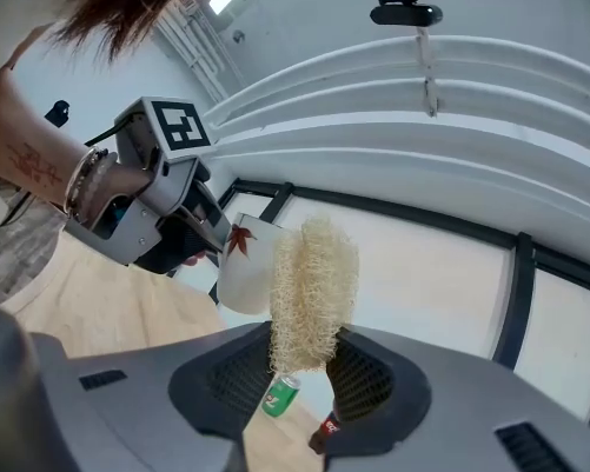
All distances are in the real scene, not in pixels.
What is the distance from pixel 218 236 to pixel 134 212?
8.8cm

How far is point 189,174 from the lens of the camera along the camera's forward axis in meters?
0.140

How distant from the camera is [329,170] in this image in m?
1.136

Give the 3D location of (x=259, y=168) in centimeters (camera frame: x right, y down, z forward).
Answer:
(-34.6, -65.4, 165.3)

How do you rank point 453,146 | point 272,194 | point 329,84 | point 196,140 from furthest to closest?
point 272,194, point 329,84, point 453,146, point 196,140

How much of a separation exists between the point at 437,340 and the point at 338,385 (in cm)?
89.1

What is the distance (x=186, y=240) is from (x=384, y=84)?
98.4 cm

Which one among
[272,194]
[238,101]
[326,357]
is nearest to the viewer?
[326,357]

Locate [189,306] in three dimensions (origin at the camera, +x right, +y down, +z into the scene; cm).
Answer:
(-45.5, 30.2, 67.0)

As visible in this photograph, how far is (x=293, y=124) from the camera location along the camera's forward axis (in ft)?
3.768

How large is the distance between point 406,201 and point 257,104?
1.354 meters

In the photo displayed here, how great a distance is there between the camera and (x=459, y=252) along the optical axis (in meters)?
0.730

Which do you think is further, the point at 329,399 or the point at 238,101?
the point at 238,101

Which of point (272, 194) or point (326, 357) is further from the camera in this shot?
point (272, 194)

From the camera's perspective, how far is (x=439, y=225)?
82.4 centimetres

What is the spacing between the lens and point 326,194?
4.294 ft

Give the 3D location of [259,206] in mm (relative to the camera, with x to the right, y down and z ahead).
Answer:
(-335, -279, 1652)

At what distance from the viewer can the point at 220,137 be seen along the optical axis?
1752 millimetres

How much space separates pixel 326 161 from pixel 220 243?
1.056 m

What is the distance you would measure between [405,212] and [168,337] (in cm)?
123.3

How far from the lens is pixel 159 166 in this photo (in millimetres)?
117

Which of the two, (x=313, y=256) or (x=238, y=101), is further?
(x=238, y=101)

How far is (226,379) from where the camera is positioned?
2.45 inches
